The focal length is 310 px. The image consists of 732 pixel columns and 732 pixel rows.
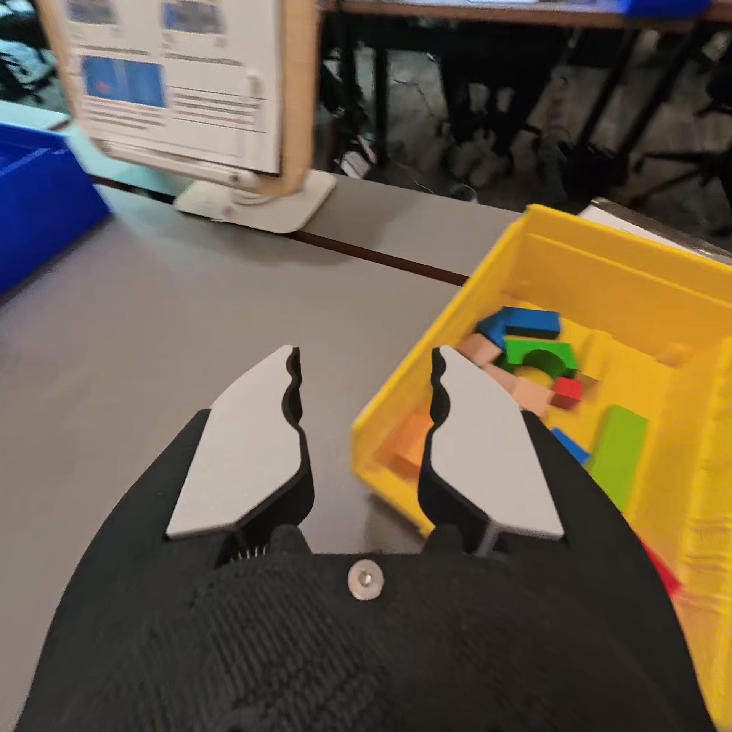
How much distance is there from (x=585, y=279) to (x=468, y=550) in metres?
0.332

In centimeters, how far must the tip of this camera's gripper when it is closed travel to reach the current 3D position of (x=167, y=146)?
40.1

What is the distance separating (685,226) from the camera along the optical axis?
59.76 inches

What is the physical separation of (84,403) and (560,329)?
0.498 m

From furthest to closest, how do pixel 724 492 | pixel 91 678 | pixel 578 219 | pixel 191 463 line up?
pixel 578 219, pixel 724 492, pixel 191 463, pixel 91 678

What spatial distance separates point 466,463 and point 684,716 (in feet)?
0.145

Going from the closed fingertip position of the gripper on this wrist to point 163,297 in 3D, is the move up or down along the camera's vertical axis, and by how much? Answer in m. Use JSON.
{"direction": "up", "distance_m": 0.079}

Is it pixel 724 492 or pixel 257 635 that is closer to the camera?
pixel 257 635

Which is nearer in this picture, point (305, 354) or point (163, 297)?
point (305, 354)

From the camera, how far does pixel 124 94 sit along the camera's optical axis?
35.1 cm

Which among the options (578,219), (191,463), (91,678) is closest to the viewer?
(91,678)

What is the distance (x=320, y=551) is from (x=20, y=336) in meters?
0.436

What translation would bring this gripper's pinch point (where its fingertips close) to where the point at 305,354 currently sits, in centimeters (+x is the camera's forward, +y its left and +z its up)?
(19.4, 6.7, 0.5)

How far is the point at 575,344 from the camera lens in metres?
0.327

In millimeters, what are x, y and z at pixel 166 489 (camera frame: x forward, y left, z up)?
(68, 44, -27)

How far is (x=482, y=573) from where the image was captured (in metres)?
0.051

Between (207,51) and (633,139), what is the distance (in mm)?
1830

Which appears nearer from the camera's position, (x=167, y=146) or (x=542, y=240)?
(x=542, y=240)

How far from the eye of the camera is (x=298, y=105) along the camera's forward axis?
0.297 meters

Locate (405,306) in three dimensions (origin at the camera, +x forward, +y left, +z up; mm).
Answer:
(369, -48, 72)

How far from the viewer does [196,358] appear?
34.1 cm

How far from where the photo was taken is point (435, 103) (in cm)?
237.4

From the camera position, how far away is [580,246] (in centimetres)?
29.1

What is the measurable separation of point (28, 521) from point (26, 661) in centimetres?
10.0

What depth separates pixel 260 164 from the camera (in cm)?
33.1

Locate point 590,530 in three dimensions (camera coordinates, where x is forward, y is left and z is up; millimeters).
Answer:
(61, -44, -33)

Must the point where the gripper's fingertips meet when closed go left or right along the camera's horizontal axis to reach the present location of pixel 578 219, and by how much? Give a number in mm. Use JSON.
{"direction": "right", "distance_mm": 193}
